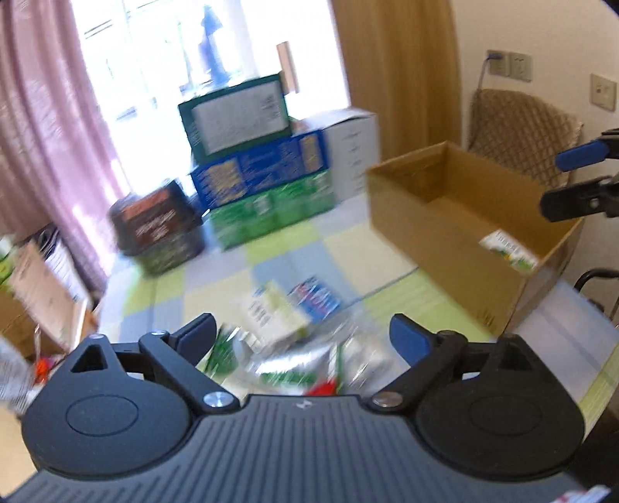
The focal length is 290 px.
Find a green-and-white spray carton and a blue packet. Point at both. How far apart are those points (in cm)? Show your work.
Green-and-white spray carton: at (509, 250), depth: about 38.8 cm
Blue packet: at (315, 300), depth: about 41.1 cm
Gap in the image plane: about 32.9 cm
Depth gap = 41.1 - 38.8 = 2.3 cm
Distance = sqrt(gap in the image plane^2 + depth gap^2) = sqrt(32.9^2 + 2.3^2) = 33.0 cm
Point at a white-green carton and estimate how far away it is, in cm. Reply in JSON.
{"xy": [271, 313], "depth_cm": 40.1}
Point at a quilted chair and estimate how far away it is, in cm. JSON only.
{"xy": [530, 120], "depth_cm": 59.4}
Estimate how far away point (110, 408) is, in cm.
4.8
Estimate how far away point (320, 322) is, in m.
0.385
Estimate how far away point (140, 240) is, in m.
0.506
